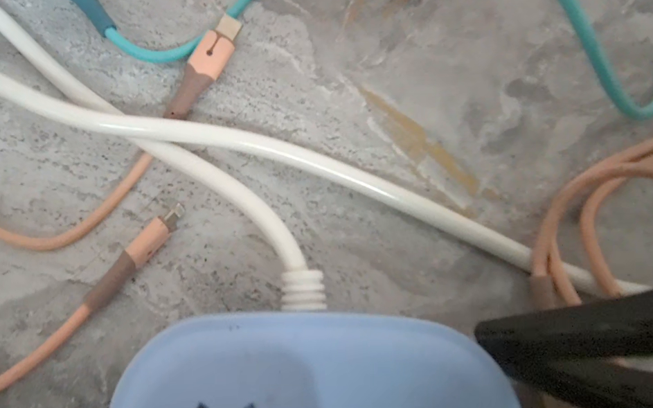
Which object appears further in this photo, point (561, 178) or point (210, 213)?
point (561, 178)

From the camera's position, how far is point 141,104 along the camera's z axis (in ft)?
0.47

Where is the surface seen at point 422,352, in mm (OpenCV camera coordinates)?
(20, 32, 117)

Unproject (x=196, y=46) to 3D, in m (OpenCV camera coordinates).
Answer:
(-0.044, -0.049, 0.148)

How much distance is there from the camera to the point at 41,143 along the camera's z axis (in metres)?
0.13

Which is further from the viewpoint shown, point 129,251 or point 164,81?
point 164,81

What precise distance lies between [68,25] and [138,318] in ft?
0.31

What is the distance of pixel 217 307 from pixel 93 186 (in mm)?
53

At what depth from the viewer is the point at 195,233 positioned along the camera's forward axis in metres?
0.14

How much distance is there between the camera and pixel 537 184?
0.547 feet

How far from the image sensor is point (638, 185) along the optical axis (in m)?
0.17

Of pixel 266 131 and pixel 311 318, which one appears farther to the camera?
pixel 266 131

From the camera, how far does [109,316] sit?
130 mm

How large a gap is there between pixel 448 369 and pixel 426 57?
0.10 meters

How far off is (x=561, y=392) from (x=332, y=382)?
0.06 metres

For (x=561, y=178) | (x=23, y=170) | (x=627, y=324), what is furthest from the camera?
(x=561, y=178)

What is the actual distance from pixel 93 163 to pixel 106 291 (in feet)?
0.13

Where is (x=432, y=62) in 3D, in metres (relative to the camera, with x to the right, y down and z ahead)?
(0.033, -0.045, 0.168)

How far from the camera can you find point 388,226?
0.15 meters

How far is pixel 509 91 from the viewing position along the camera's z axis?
0.17m

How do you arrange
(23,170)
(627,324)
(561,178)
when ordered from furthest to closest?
(561,178) > (23,170) > (627,324)

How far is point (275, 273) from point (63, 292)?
0.07m

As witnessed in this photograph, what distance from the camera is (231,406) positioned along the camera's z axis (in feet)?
0.34
